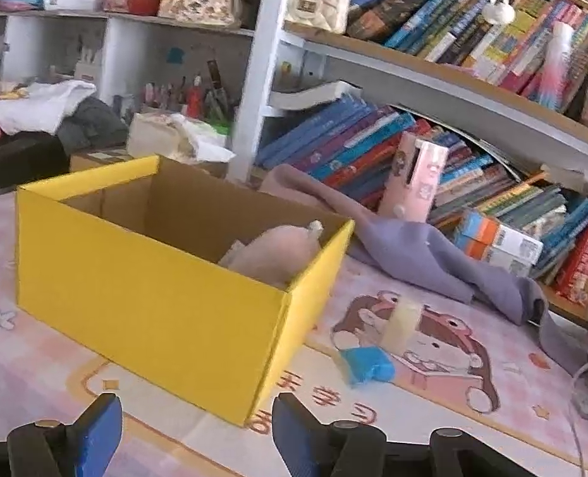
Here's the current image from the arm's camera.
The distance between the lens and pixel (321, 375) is 418 millimeters.
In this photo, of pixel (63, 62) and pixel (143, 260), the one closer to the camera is pixel (143, 260).
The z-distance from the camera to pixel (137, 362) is 338 millimeters.
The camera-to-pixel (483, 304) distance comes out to 707 millimeters.
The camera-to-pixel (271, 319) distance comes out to 292 millimeters.
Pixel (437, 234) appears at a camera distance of 707 millimeters.
